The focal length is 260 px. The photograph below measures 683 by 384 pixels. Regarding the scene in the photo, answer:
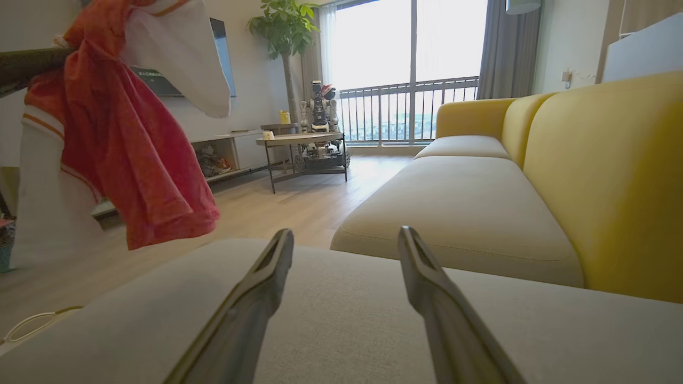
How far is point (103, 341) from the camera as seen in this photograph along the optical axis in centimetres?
32.8

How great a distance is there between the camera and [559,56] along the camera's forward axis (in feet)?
6.442

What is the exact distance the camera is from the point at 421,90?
3666 millimetres

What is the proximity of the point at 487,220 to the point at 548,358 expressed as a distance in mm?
431

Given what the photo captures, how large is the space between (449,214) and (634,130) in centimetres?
37.5

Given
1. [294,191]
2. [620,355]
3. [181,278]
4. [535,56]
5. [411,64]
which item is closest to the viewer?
[620,355]

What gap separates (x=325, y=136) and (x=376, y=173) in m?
0.833

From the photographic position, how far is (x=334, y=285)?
0.399 meters

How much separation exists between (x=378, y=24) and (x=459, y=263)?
13.539 ft

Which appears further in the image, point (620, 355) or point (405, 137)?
point (405, 137)

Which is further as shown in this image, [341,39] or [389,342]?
[341,39]

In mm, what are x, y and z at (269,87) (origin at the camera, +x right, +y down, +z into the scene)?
(-953, -1649, 3434)

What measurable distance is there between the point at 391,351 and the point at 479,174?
0.980 meters

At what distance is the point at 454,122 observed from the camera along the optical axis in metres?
2.621

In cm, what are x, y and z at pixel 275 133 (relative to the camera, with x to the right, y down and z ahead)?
(-77.8, -94.5, 308.8)

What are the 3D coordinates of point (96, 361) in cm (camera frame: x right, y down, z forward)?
(-29.1, 17.6, 29.8)

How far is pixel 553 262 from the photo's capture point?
0.526 meters

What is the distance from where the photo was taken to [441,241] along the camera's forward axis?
1.966ft

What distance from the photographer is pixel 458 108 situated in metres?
2.577

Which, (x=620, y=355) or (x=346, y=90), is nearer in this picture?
(x=620, y=355)

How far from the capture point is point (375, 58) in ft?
12.502

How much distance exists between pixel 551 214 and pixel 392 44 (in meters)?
3.782

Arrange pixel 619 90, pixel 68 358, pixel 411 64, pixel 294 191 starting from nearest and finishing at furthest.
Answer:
1. pixel 68 358
2. pixel 619 90
3. pixel 294 191
4. pixel 411 64
